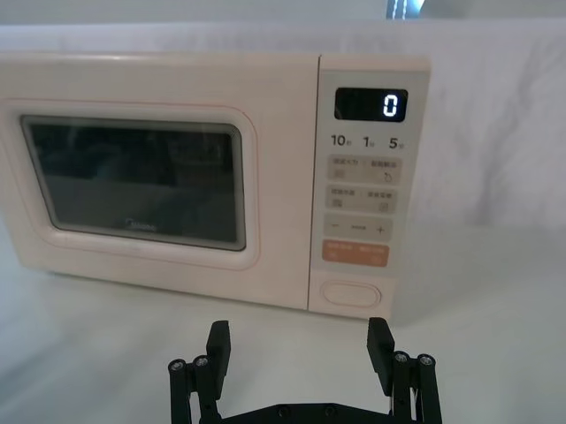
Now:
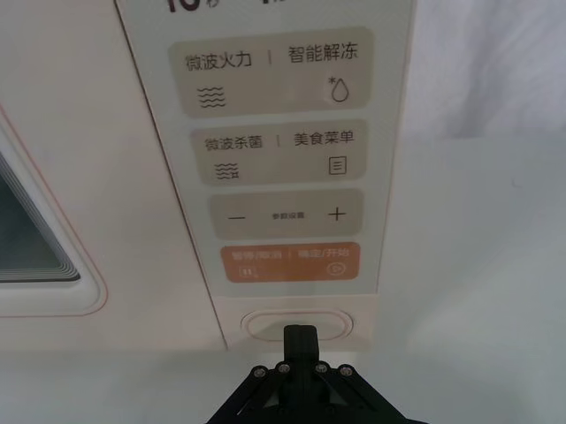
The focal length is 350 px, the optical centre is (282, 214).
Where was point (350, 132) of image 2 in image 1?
[390, 194]
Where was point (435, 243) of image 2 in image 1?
[438, 282]
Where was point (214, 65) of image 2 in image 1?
[343, 163]
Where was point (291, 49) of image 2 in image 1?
[372, 161]
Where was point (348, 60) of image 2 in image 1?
[392, 168]
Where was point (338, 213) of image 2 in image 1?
[381, 229]
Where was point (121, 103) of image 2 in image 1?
[304, 170]
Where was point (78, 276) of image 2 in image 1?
[243, 249]
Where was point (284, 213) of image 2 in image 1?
[356, 225]
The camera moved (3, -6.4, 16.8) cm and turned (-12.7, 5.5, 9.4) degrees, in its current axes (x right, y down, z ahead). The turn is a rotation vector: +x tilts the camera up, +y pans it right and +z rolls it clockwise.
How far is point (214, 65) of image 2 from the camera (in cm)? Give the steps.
In image 1: (343, 163)
Lens distortion: small
Without the rotation = (343, 163) rotated by (12.7, -5.5, -9.4) degrees = (295, 74)
Shift in x = 295 − 214 = 81 px
Pixels from centre = 295 − 282 = 13 px
Depth = (focal length × move right − pixels from centre × move ahead) ÷ shift = (350 × 3 − 13 × 16.8) ÷ 81 = (1050 − 218.4) ÷ 81 = 831.6 ÷ 81 = 10.3 cm
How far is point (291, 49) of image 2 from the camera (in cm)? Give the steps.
In image 1: (372, 161)
Lens distortion: small
Without the rotation = (372, 161) rotated by (12.7, -5.5, -9.4) degrees = (325, 67)
Shift in x = 325 − 291 = 34 px
Pixels from centre = 325 − 282 = 43 px
Depth = (focal length × move right − pixels from centre × move ahead) ÷ shift = (350 × 3 − 43 × 16.8) ÷ 34 = (1050 − 722.4) ÷ 34 = 327.6 ÷ 34 = 9.6 cm
